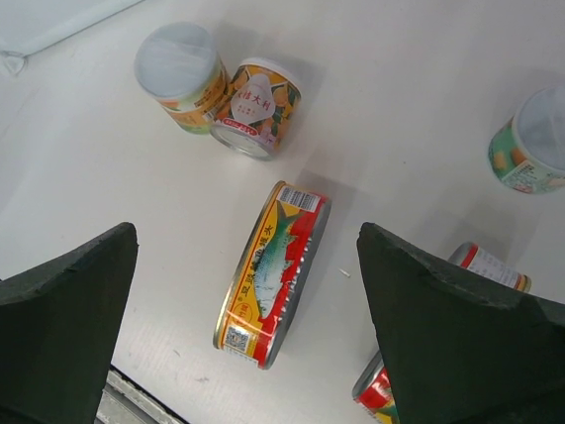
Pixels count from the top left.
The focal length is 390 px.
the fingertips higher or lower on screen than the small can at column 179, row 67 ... Lower.
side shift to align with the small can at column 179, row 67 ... 5.9 cm left.
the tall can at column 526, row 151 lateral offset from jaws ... 19.7 cm right.
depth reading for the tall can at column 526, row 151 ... 27.0 cm.
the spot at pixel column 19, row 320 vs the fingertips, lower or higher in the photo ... Lower.
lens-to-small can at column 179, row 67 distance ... 33.2 cm.
